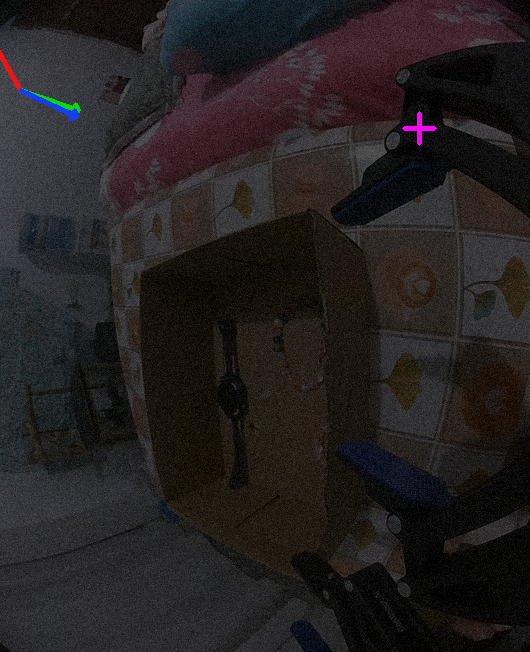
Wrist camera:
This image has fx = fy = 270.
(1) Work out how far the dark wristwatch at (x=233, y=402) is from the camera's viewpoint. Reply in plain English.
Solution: The camera depth at the dark wristwatch at (x=233, y=402) is 32.5 cm.
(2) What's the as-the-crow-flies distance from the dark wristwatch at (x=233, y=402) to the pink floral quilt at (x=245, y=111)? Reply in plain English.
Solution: The 3D distance between the dark wristwatch at (x=233, y=402) and the pink floral quilt at (x=245, y=111) comes to 39.9 cm.
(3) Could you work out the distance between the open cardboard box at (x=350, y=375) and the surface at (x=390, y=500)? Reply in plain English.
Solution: Between the open cardboard box at (x=350, y=375) and the surface at (x=390, y=500), the distance is 12.6 cm.
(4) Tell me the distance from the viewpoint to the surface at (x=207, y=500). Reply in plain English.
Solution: Measured from the camera, the surface at (x=207, y=500) is 29.0 cm away.
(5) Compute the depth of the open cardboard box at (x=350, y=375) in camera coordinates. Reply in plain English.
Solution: As far as I can tell, the open cardboard box at (x=350, y=375) is 18.8 cm from the camera.
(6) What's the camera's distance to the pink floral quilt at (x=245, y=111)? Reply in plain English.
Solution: The pink floral quilt at (x=245, y=111) has a depth from the camera of 29.2 cm.
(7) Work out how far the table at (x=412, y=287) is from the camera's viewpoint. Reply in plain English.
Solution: The table at (x=412, y=287) is at a depth of 21.5 cm.
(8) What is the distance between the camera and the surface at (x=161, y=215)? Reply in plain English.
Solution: The surface at (x=161, y=215) lies at roughly 41.4 cm from the camera.
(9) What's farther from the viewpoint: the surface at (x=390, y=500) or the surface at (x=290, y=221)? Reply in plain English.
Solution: Between the surface at (x=290, y=221) and the surface at (x=390, y=500), the one that lies farther from the camera is the surface at (x=290, y=221).
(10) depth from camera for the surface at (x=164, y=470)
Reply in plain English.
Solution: The distance from the camera to the surface at (x=164, y=470) comes out to 28.7 cm.
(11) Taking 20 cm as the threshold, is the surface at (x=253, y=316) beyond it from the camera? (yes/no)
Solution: yes
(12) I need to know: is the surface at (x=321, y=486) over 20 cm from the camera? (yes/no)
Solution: yes
